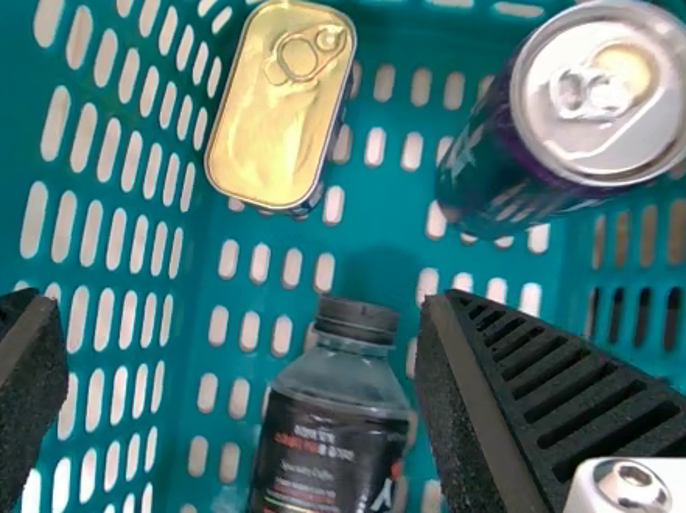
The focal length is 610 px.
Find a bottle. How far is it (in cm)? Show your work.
Location: (321, 496)
Edge pixels: (256, 460), (393, 486)
Apparent span = √((393 − 256)² + (486 − 460)²) = 139 px
Real span ≈ 6.1 cm
Depth = focal length × real span ÷ apparent span = 610 × 6.1 ÷ 139 = 26.8 cm
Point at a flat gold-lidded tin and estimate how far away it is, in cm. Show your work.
Location: (282, 104)
Edge pixels: (251, 203), (310, 3)
Apparent span = √((310 − 251)² + (203 − 3)²) = 209 px
Real span ≈ 10.2 cm
Depth = focal length × real span ÷ apparent span = 610 × 10.2 ÷ 209 = 29.8 cm
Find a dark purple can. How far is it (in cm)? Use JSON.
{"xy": [593, 104], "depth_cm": 17.2}
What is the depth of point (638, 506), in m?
0.063
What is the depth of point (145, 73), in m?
0.259
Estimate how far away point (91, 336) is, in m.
0.245
